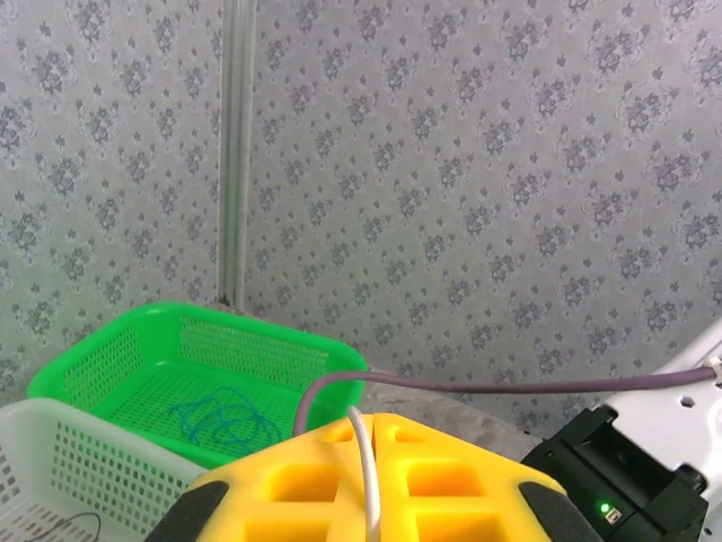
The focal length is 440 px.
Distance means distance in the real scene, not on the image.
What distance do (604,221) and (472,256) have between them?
0.653 ft

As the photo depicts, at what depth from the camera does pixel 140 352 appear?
2.223 ft

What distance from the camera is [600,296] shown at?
2.163 feet

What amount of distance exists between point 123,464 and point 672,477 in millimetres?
468

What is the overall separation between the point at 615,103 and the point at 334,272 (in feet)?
1.73

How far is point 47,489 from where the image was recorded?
0.48 metres

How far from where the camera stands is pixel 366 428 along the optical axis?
7.9 cm

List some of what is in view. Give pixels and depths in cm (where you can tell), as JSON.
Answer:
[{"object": "green basket", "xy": [113, 361], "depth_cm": 62.6}, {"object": "blue cable", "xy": [220, 412]}]

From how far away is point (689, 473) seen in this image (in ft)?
0.69

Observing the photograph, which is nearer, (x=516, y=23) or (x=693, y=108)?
(x=693, y=108)

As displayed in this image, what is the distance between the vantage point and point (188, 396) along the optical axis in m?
0.65

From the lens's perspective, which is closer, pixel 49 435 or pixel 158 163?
pixel 49 435

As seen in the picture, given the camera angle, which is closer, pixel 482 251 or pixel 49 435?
pixel 49 435

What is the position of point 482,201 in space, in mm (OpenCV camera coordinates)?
(181, -110, 693)

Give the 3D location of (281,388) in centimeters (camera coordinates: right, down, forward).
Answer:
(-13.3, 18.3, 69.2)

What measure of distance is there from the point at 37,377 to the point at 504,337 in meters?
0.66

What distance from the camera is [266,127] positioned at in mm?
818

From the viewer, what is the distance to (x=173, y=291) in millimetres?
840
